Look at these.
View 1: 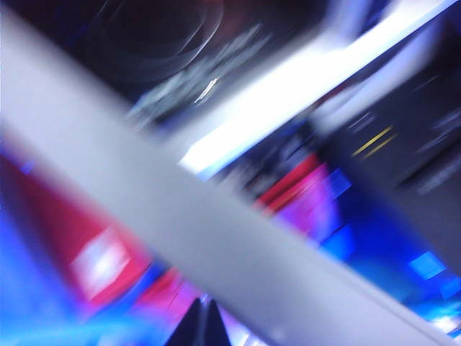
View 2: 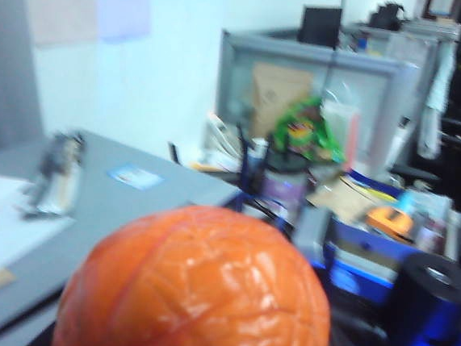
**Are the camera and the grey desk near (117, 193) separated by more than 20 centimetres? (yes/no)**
yes

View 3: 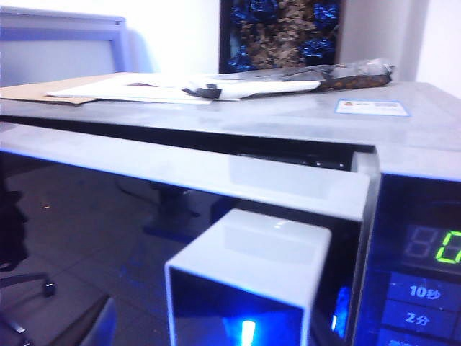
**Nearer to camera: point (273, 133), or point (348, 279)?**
point (348, 279)

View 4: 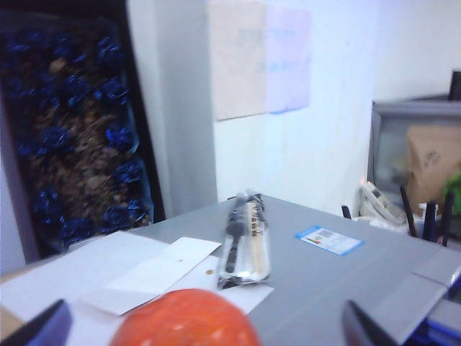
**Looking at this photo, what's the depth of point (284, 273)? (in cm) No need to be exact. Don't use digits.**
thirty-one centimetres

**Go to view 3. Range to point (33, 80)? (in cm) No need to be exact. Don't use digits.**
fifty-one centimetres

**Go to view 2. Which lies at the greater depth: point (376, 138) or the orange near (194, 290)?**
point (376, 138)

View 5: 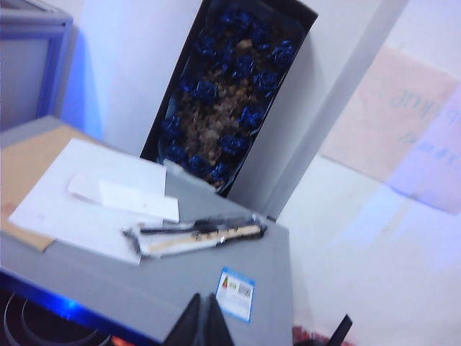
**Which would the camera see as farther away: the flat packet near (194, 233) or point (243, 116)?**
point (243, 116)

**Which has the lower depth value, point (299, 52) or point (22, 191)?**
point (22, 191)

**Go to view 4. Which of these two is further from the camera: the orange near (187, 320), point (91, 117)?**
point (91, 117)

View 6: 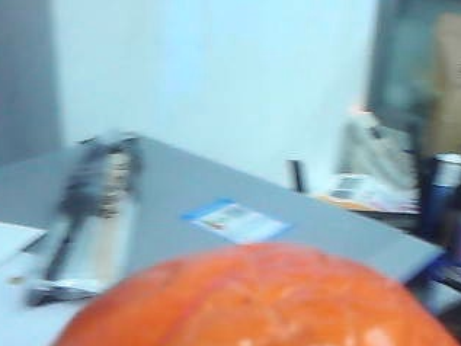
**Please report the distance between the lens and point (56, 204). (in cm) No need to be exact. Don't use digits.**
forty-seven centimetres

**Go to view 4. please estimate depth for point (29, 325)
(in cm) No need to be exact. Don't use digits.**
eight centimetres

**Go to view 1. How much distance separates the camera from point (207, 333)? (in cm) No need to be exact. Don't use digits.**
eight centimetres

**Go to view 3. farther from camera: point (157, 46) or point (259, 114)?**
point (157, 46)

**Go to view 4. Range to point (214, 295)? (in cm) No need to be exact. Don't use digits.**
sixteen centimetres

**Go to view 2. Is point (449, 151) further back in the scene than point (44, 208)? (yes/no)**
yes

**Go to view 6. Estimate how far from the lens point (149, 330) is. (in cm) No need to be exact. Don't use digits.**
eight centimetres

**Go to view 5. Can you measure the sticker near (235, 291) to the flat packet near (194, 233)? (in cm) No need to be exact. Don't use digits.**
nine centimetres

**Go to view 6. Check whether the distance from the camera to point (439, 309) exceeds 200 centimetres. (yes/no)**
no

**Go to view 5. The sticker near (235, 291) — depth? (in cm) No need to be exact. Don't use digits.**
thirty-nine centimetres

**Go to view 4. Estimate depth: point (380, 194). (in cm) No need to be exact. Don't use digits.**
ninety-nine centimetres

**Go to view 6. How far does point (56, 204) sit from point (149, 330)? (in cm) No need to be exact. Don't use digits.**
forty-one centimetres

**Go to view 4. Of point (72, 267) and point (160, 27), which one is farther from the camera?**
point (160, 27)

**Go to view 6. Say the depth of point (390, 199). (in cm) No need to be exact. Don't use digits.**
one hundred two centimetres

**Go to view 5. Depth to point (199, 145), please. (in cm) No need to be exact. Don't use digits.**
seventy centimetres

